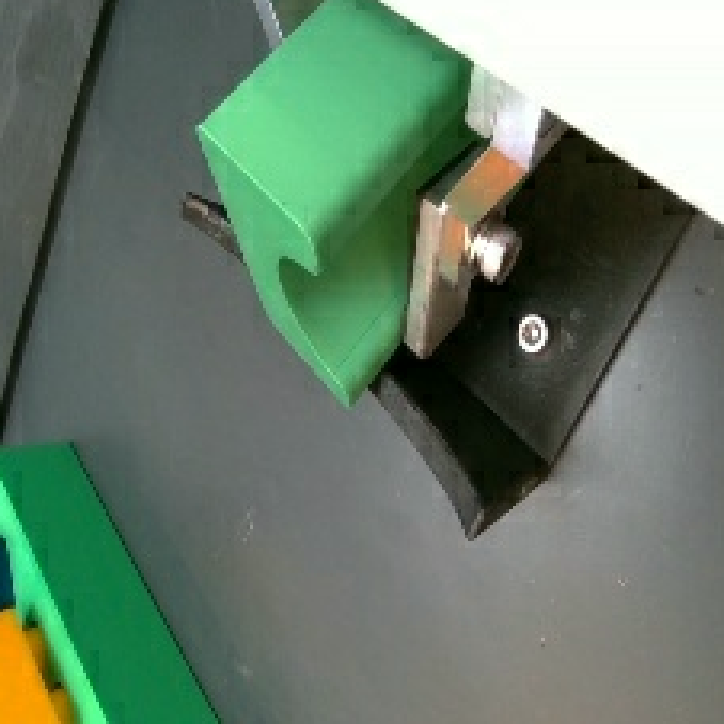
depth to point (235, 543): 10 inches
depth to point (164, 11): 11 inches
depth to point (559, 434): 7 inches
depth to point (690, 331): 6 inches
